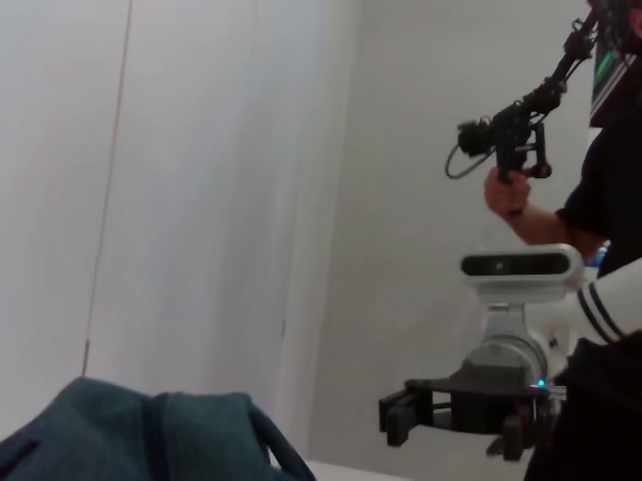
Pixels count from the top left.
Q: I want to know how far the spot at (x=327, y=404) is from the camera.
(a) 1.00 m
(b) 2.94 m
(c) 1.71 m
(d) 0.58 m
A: c
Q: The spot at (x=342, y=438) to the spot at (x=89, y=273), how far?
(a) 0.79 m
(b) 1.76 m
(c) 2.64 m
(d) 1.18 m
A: d
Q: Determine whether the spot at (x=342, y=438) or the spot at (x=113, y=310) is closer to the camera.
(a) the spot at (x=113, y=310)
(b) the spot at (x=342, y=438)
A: a
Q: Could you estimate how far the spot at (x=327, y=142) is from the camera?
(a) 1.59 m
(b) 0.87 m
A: a
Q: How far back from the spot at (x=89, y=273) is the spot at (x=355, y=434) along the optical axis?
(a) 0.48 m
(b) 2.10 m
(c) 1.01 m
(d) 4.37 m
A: c
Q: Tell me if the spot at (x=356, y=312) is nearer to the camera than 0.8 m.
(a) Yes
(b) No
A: b
